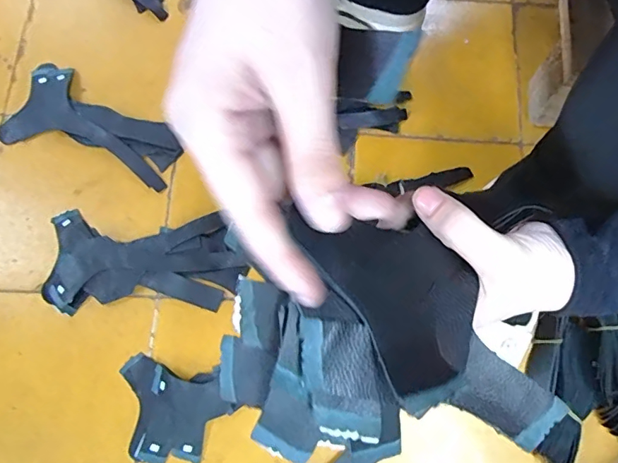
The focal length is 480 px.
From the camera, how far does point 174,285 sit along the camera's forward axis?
515 millimetres

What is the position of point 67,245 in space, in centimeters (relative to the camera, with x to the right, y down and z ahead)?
(-25.4, 1.5, 52.4)

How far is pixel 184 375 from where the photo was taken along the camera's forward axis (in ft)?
1.611

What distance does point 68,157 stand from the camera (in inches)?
21.75

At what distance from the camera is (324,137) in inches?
6.51

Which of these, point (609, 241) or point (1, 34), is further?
point (1, 34)

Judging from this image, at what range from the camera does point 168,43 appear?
58.4 centimetres

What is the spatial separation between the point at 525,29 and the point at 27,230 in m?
0.628

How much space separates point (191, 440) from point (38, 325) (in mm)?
197

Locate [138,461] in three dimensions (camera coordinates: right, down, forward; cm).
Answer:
(-16.4, 22.1, 47.3)

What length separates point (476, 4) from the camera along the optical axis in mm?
592

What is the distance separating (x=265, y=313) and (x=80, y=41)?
1.722 ft

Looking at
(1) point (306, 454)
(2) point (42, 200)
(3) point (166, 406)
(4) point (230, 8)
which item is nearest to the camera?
(4) point (230, 8)

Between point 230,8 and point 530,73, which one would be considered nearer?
point 230,8

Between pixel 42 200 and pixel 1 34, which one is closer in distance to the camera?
pixel 42 200

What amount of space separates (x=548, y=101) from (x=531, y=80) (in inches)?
2.82

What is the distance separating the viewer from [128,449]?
476mm

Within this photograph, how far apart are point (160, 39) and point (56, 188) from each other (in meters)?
0.212

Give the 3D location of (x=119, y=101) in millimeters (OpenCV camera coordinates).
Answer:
(-216, -148, 563)

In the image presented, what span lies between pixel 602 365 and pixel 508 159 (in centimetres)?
24.6

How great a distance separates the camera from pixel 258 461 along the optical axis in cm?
46.6

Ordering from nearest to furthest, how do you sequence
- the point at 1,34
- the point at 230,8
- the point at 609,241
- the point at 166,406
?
1. the point at 230,8
2. the point at 609,241
3. the point at 166,406
4. the point at 1,34

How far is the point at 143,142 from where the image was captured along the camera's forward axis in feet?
1.811
